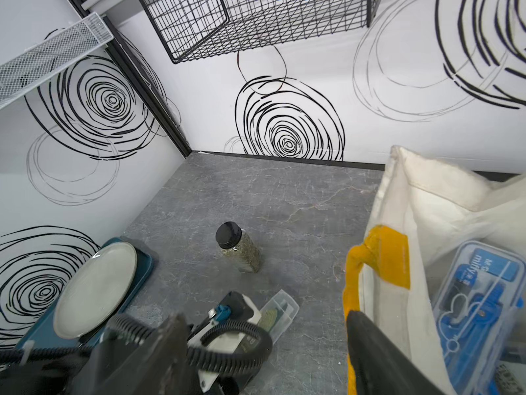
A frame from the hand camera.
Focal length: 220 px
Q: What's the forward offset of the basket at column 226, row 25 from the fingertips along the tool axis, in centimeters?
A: The forward offset of the basket at column 226, row 25 from the gripper's fingertips along the approach axis is 39 cm.
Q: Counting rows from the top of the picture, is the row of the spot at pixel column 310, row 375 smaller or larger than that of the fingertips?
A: The row number is larger for the spot at pixel column 310, row 375.
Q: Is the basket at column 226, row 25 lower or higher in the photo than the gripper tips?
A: In the photo, the basket at column 226, row 25 appears higher than the gripper tips.
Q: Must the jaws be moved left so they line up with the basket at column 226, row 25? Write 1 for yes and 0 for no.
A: 1
